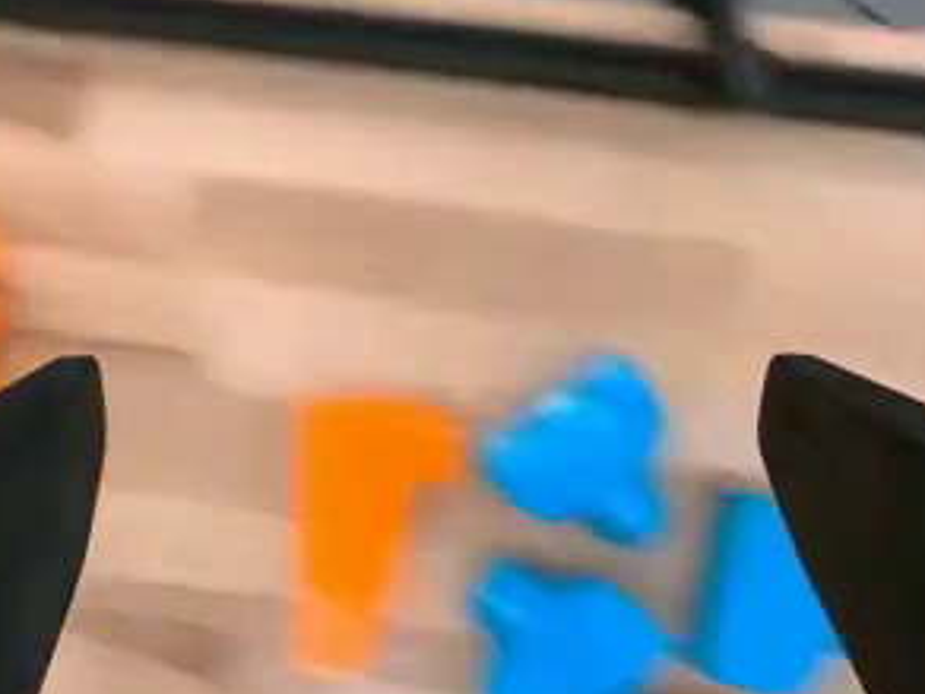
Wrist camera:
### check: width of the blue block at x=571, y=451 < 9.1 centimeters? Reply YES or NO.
YES.

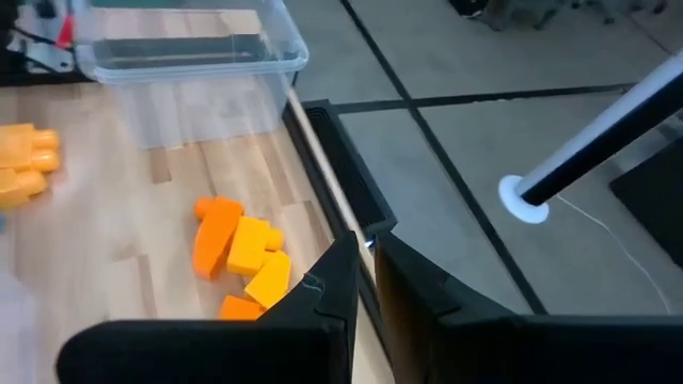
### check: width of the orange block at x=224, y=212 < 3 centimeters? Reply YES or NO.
NO.

